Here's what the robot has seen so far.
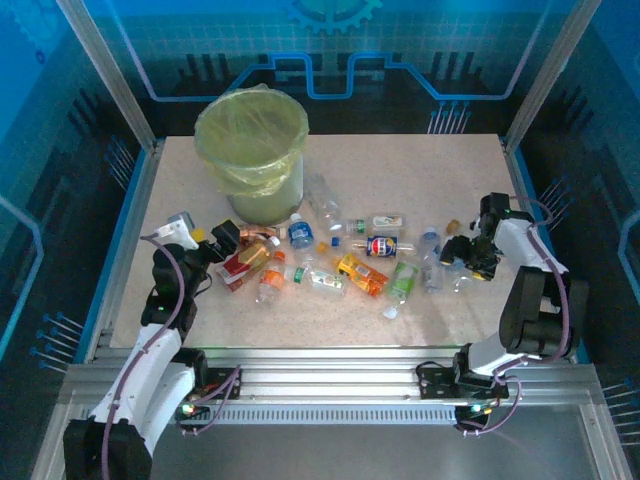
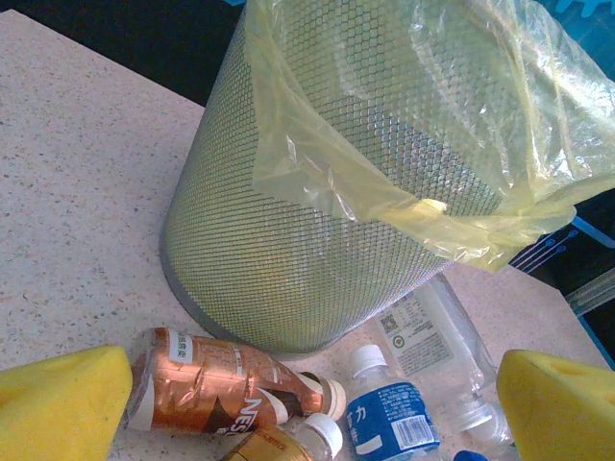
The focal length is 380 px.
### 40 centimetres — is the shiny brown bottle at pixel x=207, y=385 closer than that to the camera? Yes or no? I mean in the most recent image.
Yes

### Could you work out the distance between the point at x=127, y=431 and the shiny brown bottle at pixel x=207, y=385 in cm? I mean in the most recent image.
6.5 centimetres

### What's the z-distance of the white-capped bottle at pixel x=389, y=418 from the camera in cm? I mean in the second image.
27.7 centimetres

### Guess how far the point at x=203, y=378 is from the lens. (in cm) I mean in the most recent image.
21.3 centimetres

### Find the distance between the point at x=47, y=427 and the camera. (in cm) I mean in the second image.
6.7 centimetres

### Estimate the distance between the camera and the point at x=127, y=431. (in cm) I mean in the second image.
22.8 centimetres

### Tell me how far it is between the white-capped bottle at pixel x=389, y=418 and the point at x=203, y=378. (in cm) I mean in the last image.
14.8 centimetres

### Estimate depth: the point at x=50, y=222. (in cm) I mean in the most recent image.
29.2 centimetres

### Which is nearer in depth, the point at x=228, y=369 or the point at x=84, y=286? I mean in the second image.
The point at x=228, y=369

